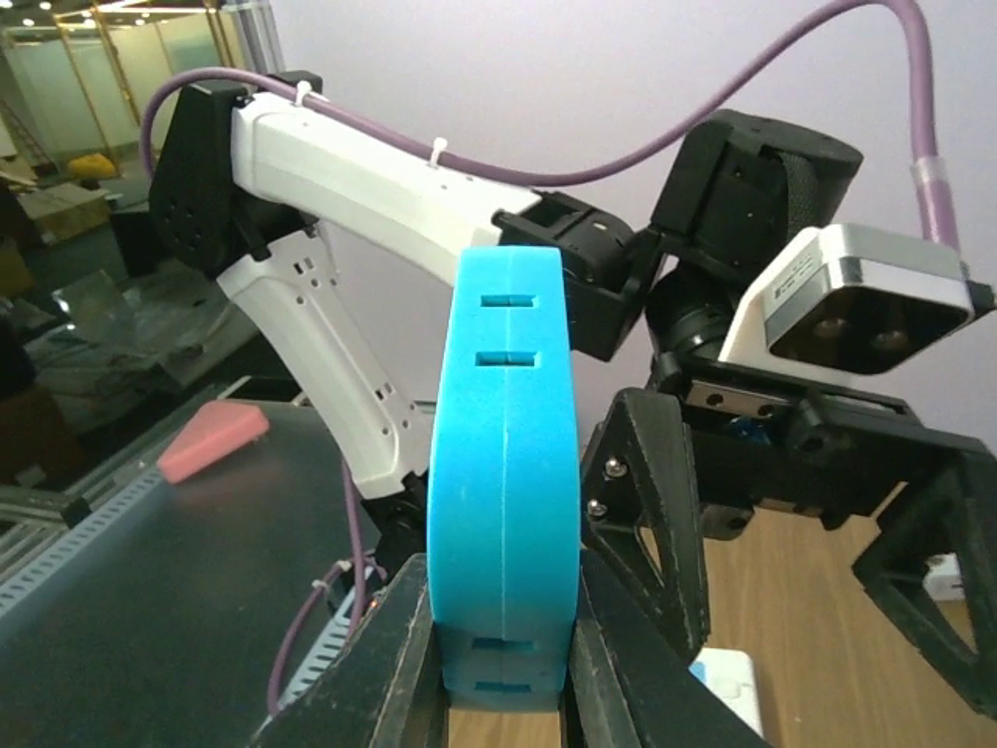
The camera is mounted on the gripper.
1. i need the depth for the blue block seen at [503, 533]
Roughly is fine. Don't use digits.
Seven centimetres.
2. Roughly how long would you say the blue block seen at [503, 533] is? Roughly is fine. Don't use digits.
Seven centimetres.
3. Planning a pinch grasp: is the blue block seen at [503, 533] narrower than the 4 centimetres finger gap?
Yes.
